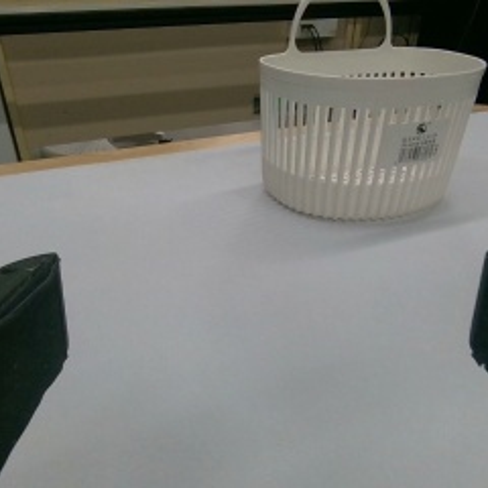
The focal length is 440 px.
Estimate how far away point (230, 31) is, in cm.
141.4
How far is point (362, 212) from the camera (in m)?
0.313
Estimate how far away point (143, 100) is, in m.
1.441
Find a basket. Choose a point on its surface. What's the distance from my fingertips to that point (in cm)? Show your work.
Where the fingertips would meet: pixel (258, 273), depth ≈ 11.4 cm
Basket: pixel (369, 131), depth ≈ 27.9 cm
Forward = object depth - fingertip depth = 27.9 - 11.4 = 16.5 cm
Right of the fingertips ≈ 8.4 cm
Down from the fingertips ≈ -7.9 cm
Distance = √(forward² + right² + down²) = √(16.5² + 8.4² + (-7.9)²) = 20.1 cm
